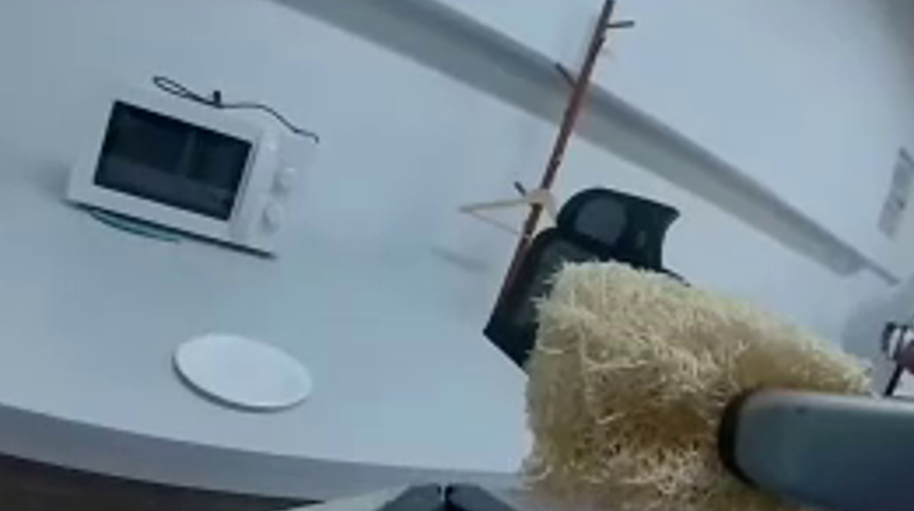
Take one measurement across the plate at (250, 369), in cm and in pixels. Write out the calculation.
Actual span ~ 15.7 cm
Edges: (173, 354), (311, 393)
Apparent span = sqrt((311 - 173)**2 + (393 - 354)**2) = 143 px
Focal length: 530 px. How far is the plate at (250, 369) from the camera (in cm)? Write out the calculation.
Distance from the camera = focal length * actual span / apparent span = 530 * 15.7 / 143 = 58.2 cm
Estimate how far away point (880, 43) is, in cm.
235.9
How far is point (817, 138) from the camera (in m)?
2.258
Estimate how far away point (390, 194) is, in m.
1.624
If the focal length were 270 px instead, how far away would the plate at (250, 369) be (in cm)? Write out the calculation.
Distance from the camera = focal length * actual span / apparent span = 270 * 15.7 / 143 = 29.6 cm
